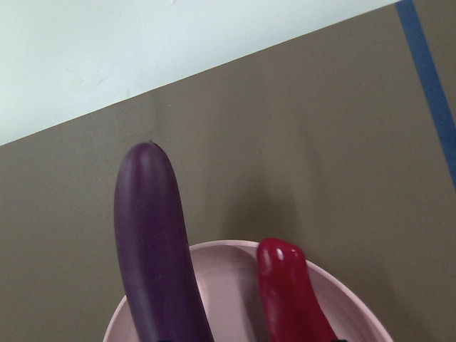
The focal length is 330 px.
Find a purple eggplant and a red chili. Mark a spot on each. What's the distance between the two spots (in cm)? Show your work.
Purple eggplant: at (159, 281), depth: about 17.9 cm
Red chili: at (295, 316), depth: about 18.9 cm
Offset in the image plane: about 7.9 cm
Depth offset = 18.9 - 17.9 = 1.0 cm
Straight-line distance = sqrt(offset in the image plane^2 + depth offset^2) = sqrt(7.9^2 + 1.0^2) = 8.0 cm
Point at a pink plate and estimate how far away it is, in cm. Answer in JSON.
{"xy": [224, 263], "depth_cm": 22.4}
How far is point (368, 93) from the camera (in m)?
0.219
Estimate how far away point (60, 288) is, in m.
0.288
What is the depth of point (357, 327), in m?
0.187
